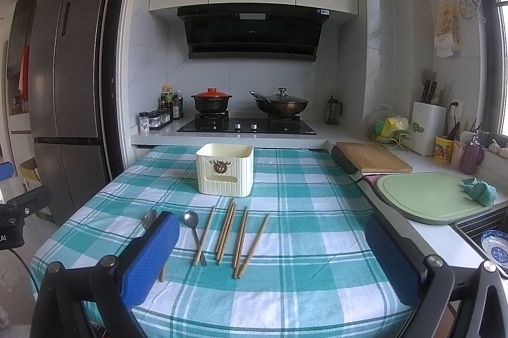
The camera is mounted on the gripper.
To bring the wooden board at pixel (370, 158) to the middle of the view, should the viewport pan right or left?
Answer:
right
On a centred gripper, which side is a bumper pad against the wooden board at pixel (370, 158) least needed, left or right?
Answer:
left
